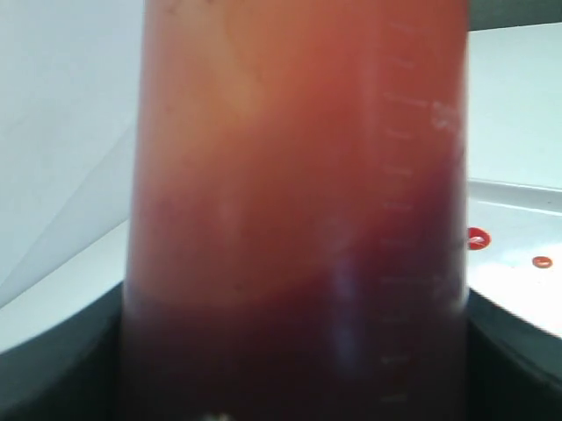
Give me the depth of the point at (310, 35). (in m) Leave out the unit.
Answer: 0.071
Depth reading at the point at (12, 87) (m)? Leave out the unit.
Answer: 0.397
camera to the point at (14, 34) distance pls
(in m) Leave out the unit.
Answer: 0.393
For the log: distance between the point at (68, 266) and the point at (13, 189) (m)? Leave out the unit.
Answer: 0.100
